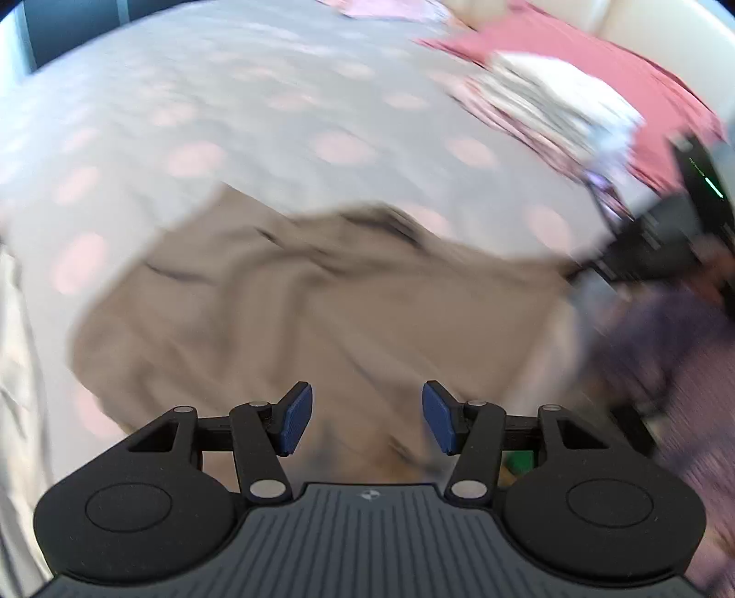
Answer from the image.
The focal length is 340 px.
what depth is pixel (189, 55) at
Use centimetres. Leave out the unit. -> 52.4
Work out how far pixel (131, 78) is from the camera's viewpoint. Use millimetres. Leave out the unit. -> 463
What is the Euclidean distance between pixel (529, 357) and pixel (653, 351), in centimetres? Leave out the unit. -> 16.4
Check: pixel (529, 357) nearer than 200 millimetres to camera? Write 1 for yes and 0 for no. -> 0
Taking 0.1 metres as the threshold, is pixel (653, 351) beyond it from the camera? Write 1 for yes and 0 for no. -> 1
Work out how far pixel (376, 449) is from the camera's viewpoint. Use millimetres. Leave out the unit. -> 223
